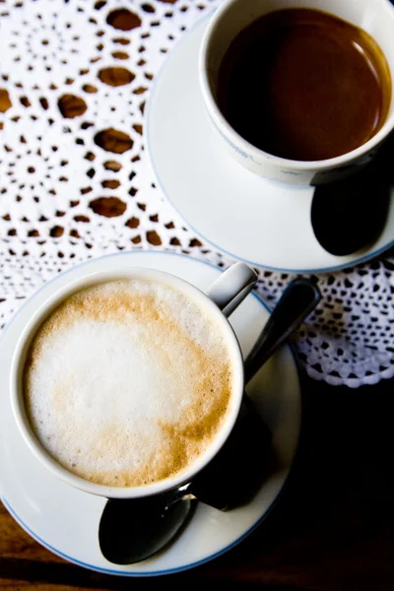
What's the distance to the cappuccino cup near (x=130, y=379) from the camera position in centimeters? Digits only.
35.2
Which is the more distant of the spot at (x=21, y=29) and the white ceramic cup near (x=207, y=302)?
spot at (x=21, y=29)
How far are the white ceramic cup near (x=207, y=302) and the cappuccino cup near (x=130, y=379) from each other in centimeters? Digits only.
4.1
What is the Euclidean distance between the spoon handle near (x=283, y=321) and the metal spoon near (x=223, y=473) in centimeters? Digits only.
6.9
